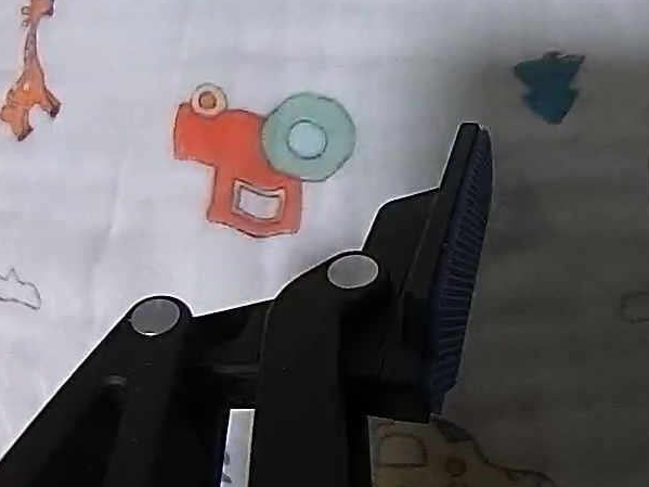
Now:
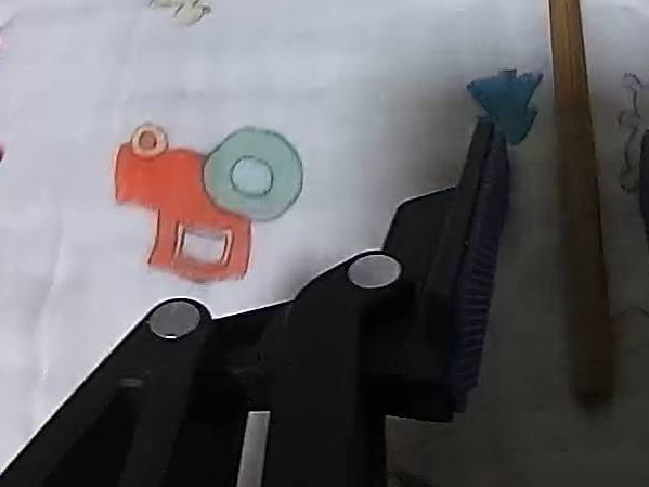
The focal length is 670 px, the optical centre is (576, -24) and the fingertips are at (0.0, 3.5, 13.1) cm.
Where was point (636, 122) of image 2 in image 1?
out of view
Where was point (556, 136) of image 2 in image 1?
[593, 118]
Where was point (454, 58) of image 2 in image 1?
[502, 37]
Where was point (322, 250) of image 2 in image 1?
[366, 214]
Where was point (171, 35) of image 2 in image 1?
out of view
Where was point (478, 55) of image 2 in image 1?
[525, 37]
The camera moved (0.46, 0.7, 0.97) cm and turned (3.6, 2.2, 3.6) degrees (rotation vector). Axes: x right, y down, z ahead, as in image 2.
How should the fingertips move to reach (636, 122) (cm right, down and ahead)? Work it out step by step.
Match in image 1: out of view, so can't triangulate
Estimated depth ≈ 13.4 cm
Right of the camera = (x - centre x) · depth / focal length = (636 - 576) · 13.4 / 670 = 1.2 cm
Down from the camera = (y - centre y) · depth / focal length = (122 - (-24)) · 13.4 / 670 = 2.9 cm
Offset = (right, down, depth) - fingertips = (1.2, 2.9, 13.4) - (0.0, 3.5, 13.1) = (1.2, -0.6, 0.3) cm
Would the fingertips close on that exact spot? yes
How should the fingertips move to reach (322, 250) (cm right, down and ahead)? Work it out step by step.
Match in image 1: (366, 214)
Lens distortion: too large to triangulate
Estimated depth ≈ 11.1 cm
Right of the camera ≈ -4.7 cm
Down from the camera ≈ 5.1 cm
Offset = (right, down, depth) - fingertips = (-4.7, 5.1, 11.1) - (0.0, 3.5, 13.1) = (-4.7, 1.6, -2.0) cm
Would the fingertips close on that exact spot? maybe
